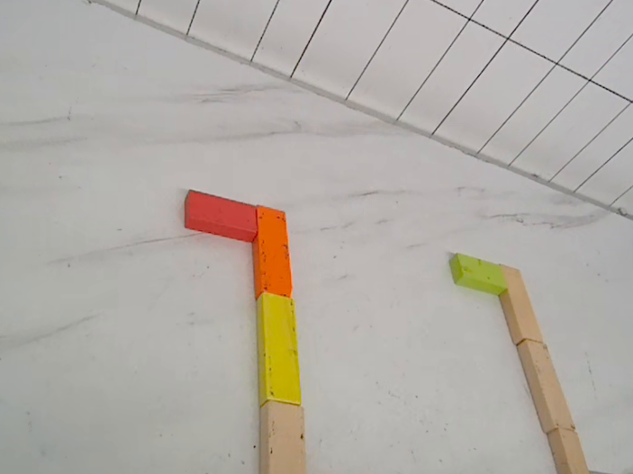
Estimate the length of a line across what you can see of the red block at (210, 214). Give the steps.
Real size ≈ 6.2 cm
Edges: (185, 208), (257, 225)
Size in pixels = √((257 - 185)² + (225 - 208)²) = 74 px
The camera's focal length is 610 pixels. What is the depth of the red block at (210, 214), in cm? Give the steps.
Depth = focal length × real size / size in pixels = 610 × 6.2 / 74 = 51.1 cm
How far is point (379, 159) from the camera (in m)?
0.686
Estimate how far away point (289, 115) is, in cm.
65.2
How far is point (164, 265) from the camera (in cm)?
47.1
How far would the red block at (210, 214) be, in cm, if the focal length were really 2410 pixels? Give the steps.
Depth = focal length × real size / size in pixels = 2410 × 6.2 / 74 = 201.9 cm
